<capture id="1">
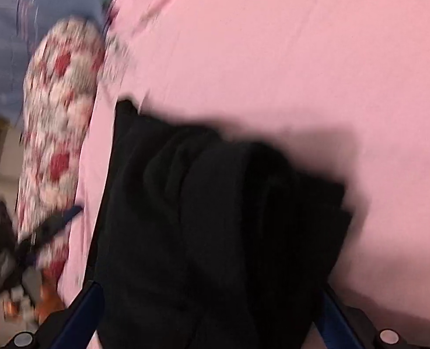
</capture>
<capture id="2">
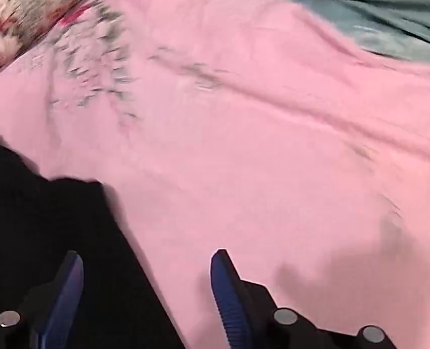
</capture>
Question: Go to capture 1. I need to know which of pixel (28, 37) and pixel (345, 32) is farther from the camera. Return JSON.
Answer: {"answer": "pixel (28, 37)"}

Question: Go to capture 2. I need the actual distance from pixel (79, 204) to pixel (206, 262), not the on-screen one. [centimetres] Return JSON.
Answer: {"answer_cm": 11.2}

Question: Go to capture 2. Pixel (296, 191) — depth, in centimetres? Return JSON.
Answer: {"answer_cm": 25.1}

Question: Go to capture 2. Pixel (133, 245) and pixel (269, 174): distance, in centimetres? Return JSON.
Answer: {"answer_cm": 12.6}

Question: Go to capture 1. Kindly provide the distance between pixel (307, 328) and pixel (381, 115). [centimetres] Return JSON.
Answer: {"answer_cm": 9.8}

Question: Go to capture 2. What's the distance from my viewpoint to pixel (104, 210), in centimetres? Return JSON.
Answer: {"answer_cm": 23.3}

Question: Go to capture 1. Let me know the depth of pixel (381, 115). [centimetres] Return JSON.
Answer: {"answer_cm": 9.9}

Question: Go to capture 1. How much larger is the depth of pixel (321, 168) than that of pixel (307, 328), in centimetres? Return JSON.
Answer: {"answer_cm": 2.3}

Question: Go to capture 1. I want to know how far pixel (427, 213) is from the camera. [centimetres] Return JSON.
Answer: {"answer_cm": 7.5}

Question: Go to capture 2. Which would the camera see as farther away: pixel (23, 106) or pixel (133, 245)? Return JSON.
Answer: {"answer": "pixel (23, 106)"}

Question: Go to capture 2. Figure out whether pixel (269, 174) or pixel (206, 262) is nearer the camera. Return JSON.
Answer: {"answer": "pixel (206, 262)"}

